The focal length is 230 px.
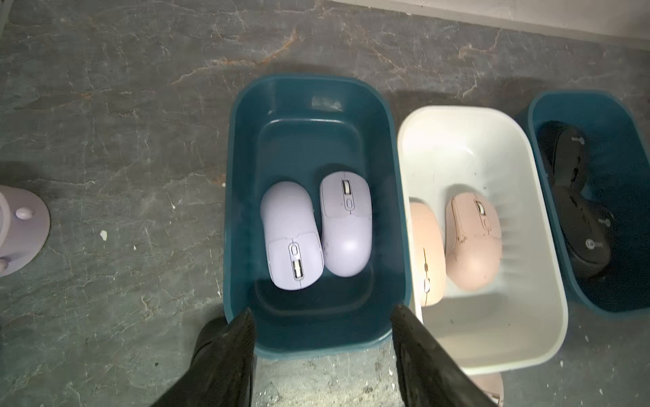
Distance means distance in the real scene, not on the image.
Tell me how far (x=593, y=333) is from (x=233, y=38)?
59.7 cm

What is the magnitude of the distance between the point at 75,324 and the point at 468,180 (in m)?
0.468

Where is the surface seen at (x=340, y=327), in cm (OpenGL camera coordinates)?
(1.6, -12.2, -22.2)

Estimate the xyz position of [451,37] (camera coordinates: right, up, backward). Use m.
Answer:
(0.201, 0.232, -0.360)

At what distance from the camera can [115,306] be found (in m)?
0.232

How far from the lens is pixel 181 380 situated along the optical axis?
62 millimetres

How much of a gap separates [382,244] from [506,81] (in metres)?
0.330

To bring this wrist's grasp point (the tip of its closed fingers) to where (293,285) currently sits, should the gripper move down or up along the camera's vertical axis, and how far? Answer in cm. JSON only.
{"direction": "down", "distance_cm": 3.8}

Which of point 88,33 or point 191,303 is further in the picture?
point 88,33

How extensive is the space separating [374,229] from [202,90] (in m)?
0.268

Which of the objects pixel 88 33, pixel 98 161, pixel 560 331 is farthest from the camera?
pixel 88 33

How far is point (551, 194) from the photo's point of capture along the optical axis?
0.262 meters

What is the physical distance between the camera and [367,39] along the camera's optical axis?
0.337 metres

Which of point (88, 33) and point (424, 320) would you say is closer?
point (424, 320)

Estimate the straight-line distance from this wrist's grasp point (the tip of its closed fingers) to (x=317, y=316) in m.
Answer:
0.167

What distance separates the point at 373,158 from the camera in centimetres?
26.8

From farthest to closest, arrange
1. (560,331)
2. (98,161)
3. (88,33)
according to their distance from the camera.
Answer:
(88,33)
(98,161)
(560,331)

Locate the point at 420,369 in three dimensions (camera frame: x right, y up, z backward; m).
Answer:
(0.030, -0.050, -0.070)

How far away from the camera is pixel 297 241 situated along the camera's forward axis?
0.230 meters

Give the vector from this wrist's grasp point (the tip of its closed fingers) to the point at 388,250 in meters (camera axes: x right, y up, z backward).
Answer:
(0.067, -0.004, -0.143)

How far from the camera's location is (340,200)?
0.806ft

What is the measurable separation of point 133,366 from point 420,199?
0.354 m

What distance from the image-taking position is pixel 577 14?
0.399 m

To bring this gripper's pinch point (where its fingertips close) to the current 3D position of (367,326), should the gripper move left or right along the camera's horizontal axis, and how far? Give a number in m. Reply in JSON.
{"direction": "right", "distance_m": 0.041}

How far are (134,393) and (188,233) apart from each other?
0.484ft

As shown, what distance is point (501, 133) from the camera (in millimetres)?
271
